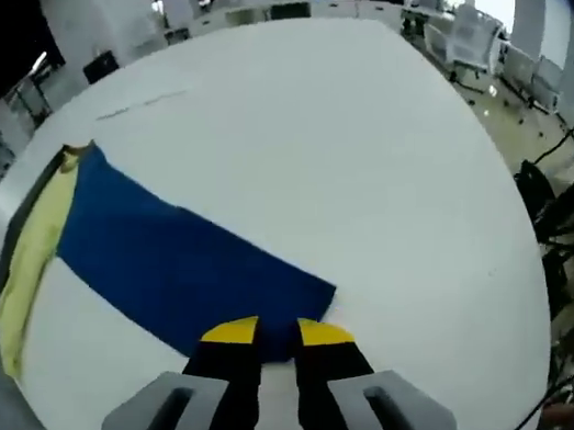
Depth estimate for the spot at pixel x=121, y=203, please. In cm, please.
20.4 cm
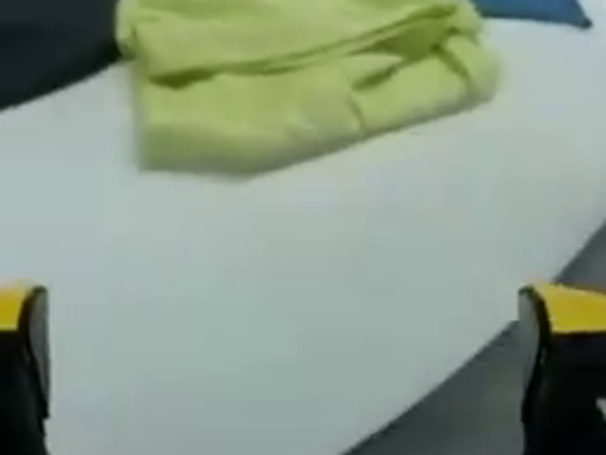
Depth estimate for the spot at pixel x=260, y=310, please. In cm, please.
25.6 cm
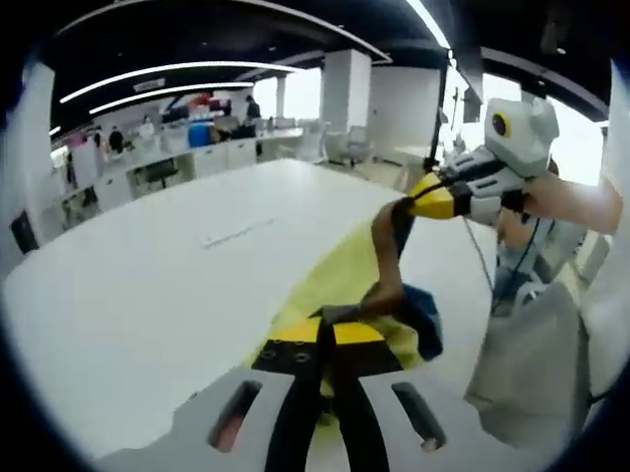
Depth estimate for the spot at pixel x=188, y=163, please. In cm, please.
206.5 cm
